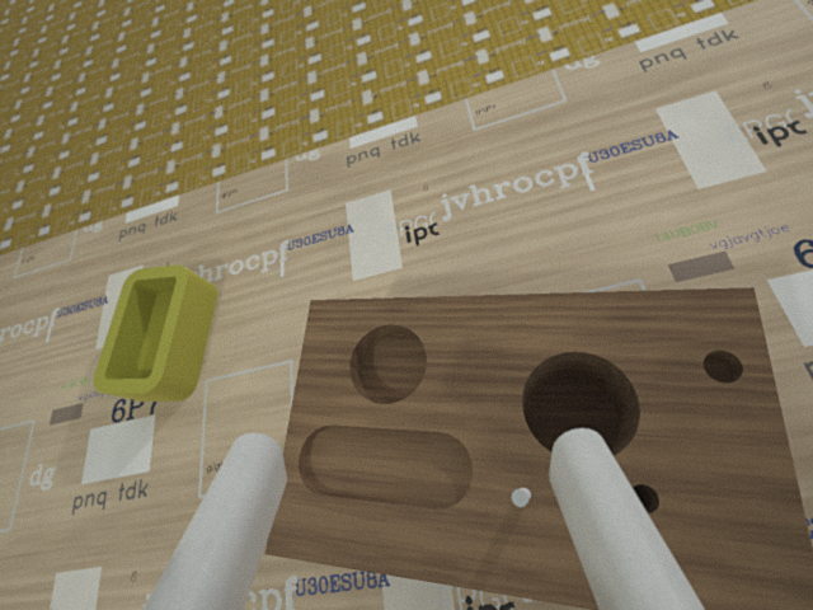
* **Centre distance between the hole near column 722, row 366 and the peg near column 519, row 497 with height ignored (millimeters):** 81
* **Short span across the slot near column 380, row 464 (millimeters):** 27
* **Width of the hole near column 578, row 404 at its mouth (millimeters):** 40
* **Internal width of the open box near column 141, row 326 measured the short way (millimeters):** 37
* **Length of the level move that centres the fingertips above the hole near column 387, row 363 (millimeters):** 51
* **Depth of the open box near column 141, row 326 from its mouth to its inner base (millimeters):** 20
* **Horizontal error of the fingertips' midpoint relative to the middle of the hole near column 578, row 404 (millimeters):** 49
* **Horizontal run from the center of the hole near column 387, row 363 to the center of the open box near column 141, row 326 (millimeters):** 184
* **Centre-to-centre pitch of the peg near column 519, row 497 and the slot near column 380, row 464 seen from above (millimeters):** 54
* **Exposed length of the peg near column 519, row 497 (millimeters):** 39
